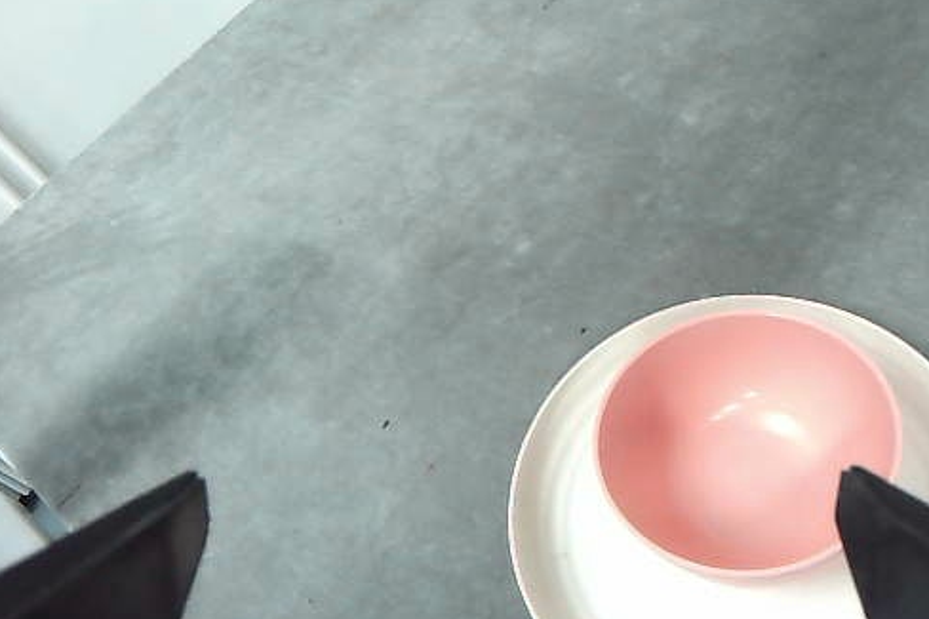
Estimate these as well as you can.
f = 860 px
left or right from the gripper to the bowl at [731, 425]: right
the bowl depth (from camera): 407 millimeters
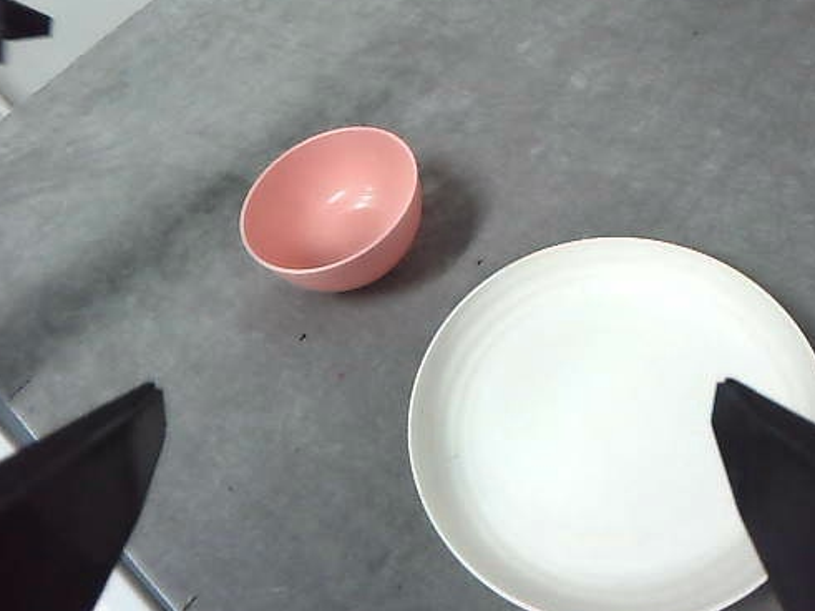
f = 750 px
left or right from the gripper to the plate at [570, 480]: right
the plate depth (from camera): 370 millimeters
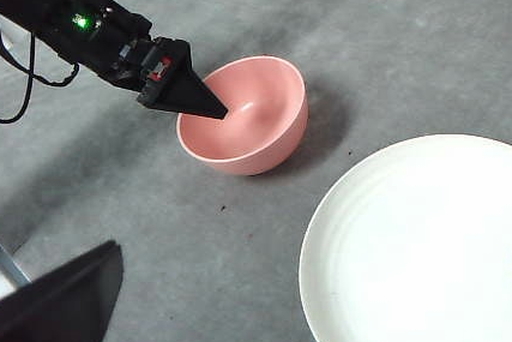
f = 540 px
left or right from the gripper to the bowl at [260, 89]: left
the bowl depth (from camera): 526 millimeters
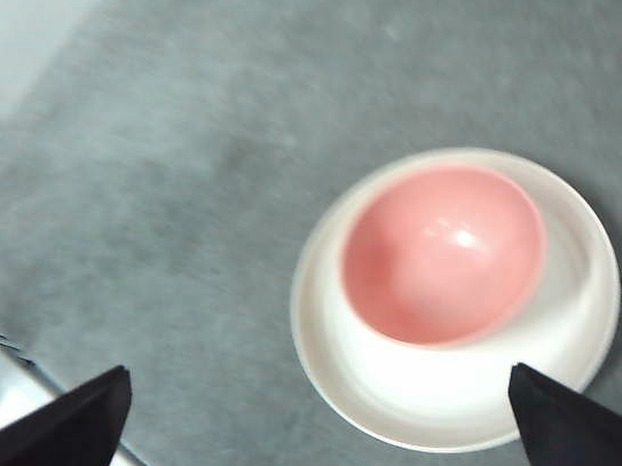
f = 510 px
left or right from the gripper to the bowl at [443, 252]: right
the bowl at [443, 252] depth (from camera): 360 millimeters
